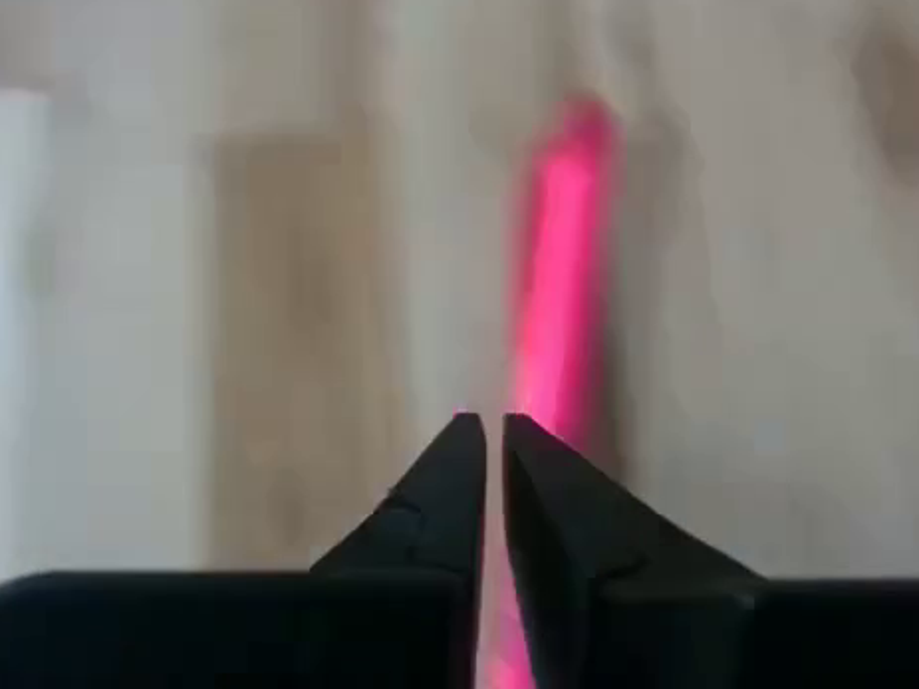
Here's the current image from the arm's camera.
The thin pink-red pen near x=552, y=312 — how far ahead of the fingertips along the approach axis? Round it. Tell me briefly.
3 cm in the pointing direction.
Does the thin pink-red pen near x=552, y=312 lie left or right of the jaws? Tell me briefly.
The thin pink-red pen near x=552, y=312? right.
